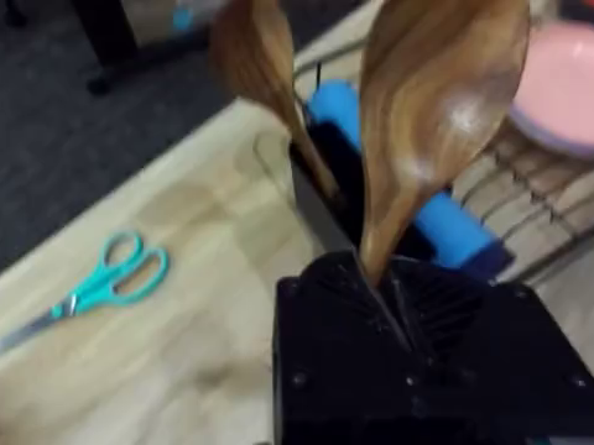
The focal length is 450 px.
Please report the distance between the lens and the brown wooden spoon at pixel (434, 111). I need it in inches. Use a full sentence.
The brown wooden spoon at pixel (434, 111) sits 7.2 inches from the camera.
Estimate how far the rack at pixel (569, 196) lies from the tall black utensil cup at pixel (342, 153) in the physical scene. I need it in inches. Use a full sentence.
The estimated distance from the rack at pixel (569, 196) to the tall black utensil cup at pixel (342, 153) is 11.5 inches.
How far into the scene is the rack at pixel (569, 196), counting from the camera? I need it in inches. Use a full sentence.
Along the camera's viewing axis, the rack at pixel (569, 196) is 21.0 inches out.
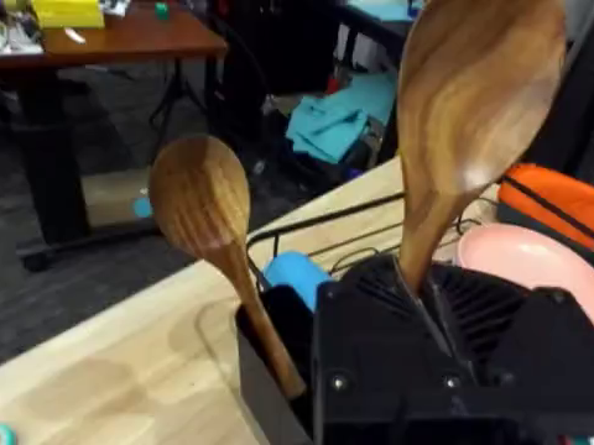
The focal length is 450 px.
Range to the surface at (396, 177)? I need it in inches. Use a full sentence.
Relative to the camera, the surface at (396, 177) sits at a depth of 29.6 inches.
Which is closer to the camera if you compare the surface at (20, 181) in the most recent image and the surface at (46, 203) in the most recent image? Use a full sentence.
Looking at the surface at (20, 181) in the most recent image and the surface at (46, 203) in the most recent image, what sits nearer the lens is the surface at (46, 203) in the most recent image.
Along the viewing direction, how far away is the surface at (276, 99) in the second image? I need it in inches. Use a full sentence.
The distance from the camera to the surface at (276, 99) in the second image is 92.6 inches.
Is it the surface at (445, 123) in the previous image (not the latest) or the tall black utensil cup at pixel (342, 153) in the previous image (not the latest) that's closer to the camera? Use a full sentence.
The surface at (445, 123) in the previous image (not the latest) and the tall black utensil cup at pixel (342, 153) in the previous image (not the latest) differ in depth, and the closer of them is the surface at (445, 123) in the previous image (not the latest).
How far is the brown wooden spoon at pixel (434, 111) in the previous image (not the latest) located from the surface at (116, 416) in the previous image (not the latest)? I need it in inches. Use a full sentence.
In the real scene, the brown wooden spoon at pixel (434, 111) in the previous image (not the latest) and the surface at (116, 416) in the previous image (not the latest) are separated by 15.3 inches, point to point.
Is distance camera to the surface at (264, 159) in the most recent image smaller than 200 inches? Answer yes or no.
yes
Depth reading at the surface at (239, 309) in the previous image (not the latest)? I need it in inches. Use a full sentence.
From where the picture was taken, the surface at (239, 309) in the previous image (not the latest) is about 18.2 inches away.
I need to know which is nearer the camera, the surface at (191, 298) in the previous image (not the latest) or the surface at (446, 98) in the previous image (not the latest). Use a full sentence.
Of the surface at (191, 298) in the previous image (not the latest) and the surface at (446, 98) in the previous image (not the latest), the one in front from the camera's view is the surface at (446, 98) in the previous image (not the latest).
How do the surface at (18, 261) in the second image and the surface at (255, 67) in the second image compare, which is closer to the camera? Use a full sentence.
Out of the surface at (18, 261) in the second image and the surface at (255, 67) in the second image, closest to the camera is the surface at (18, 261) in the second image.
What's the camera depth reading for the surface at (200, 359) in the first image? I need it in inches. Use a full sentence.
The z-distance from the camera to the surface at (200, 359) in the first image is 17.2 inches.
